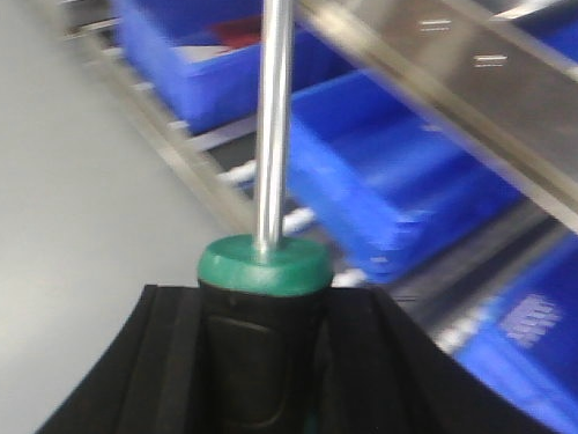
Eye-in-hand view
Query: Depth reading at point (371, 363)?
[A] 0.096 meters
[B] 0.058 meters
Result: [A] 0.096 meters
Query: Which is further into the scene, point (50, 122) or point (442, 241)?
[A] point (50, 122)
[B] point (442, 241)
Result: [A] point (50, 122)
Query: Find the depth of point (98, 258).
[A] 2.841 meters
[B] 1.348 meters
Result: [B] 1.348 meters
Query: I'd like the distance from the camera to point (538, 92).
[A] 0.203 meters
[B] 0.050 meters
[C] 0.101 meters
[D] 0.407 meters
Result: [D] 0.407 meters
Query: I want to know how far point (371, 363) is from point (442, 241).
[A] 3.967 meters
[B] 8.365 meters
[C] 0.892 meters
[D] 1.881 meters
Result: [C] 0.892 meters
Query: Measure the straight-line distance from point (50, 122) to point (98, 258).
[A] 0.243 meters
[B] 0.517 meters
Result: [B] 0.517 meters
